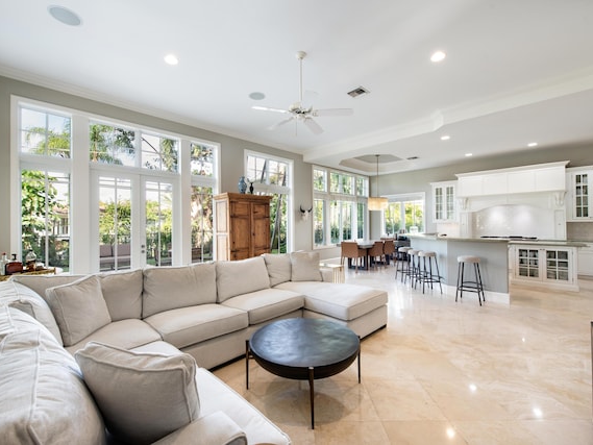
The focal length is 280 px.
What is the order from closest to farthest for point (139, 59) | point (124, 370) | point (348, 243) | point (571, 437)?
point (124, 370)
point (571, 437)
point (139, 59)
point (348, 243)

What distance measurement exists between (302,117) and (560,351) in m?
3.74

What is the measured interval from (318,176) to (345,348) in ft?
21.9

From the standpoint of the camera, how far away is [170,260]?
203 inches

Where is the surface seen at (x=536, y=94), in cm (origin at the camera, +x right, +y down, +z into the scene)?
(340, -182, 393)

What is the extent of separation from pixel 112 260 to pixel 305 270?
316 cm

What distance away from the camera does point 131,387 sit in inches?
36.9

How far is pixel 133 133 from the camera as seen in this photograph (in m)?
4.81

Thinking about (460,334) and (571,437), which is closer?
(571,437)

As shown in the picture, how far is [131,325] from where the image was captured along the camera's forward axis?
2.39 meters

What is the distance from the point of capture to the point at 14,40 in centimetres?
300

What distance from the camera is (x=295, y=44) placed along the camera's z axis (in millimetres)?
3048

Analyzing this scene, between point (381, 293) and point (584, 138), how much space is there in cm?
605

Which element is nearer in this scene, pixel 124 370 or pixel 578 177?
pixel 124 370

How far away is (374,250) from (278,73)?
17.9 ft

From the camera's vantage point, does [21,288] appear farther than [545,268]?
No

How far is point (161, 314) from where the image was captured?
105 inches

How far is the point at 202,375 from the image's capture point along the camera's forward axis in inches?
64.8

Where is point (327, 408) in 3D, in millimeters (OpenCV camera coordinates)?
(232, 1383, 2070)

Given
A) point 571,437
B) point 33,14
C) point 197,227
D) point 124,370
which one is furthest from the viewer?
point 197,227

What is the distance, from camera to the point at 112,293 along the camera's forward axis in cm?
253

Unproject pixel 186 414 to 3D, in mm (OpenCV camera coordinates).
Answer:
(-397, 688, 998)

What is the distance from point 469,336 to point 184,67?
189 inches
